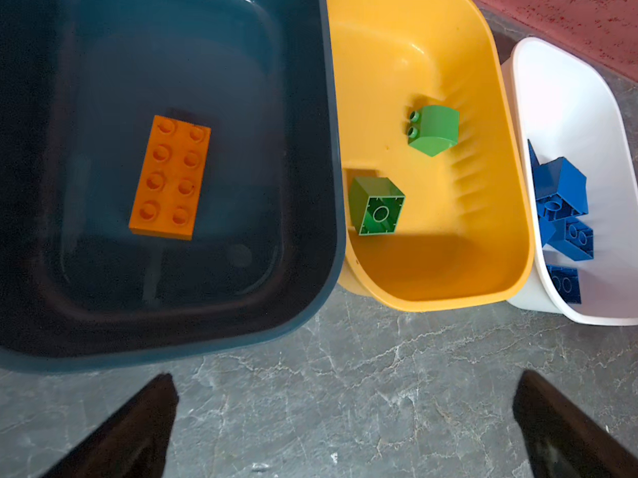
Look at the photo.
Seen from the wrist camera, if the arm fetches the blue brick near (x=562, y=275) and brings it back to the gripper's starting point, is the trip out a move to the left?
No
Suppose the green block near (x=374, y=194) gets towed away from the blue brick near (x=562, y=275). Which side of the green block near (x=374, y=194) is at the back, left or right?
Right
